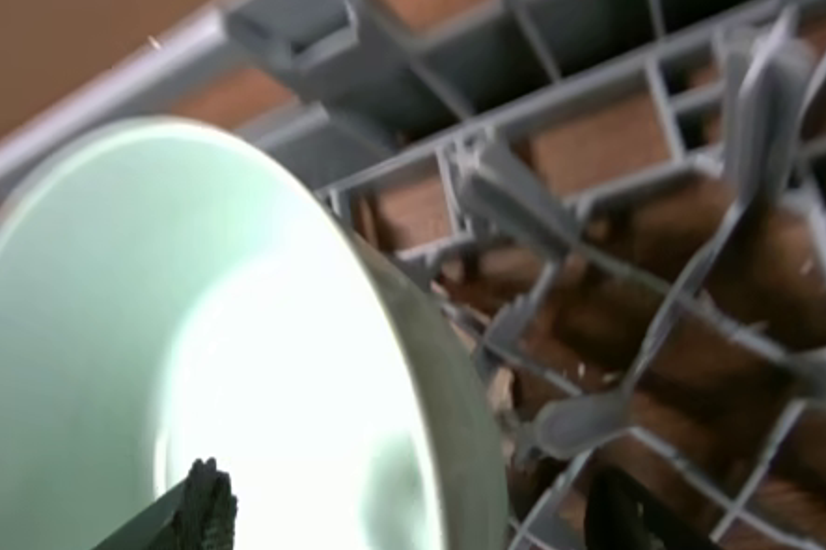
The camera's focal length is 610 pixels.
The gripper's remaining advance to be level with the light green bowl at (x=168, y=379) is 2.1 in.
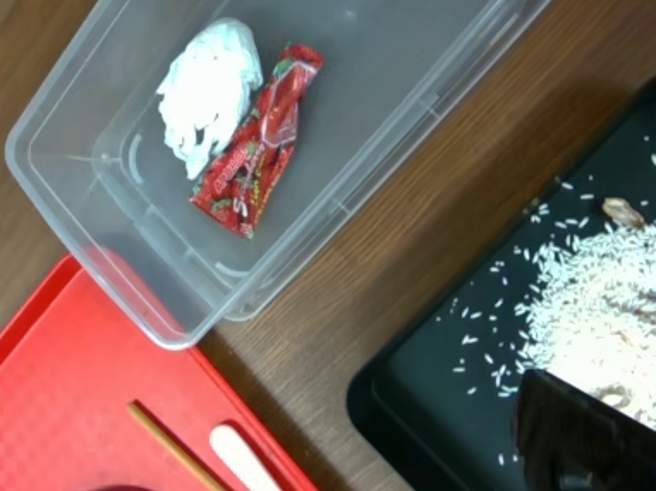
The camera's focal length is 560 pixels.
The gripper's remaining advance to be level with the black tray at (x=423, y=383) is 8.0 in.
